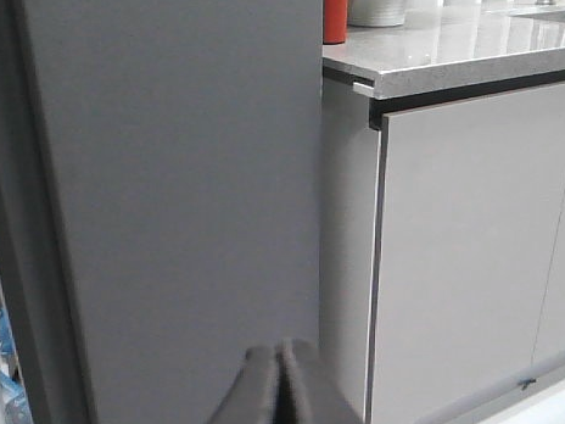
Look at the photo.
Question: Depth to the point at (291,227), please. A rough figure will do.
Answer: 0.87 m.

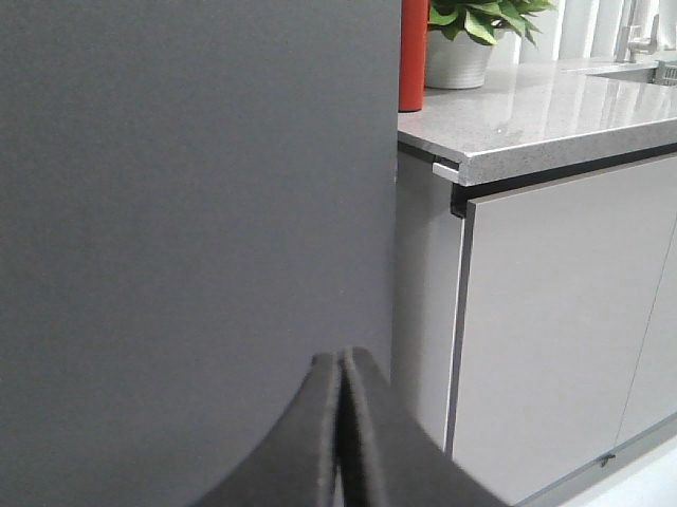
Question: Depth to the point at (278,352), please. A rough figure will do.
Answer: 0.61 m.

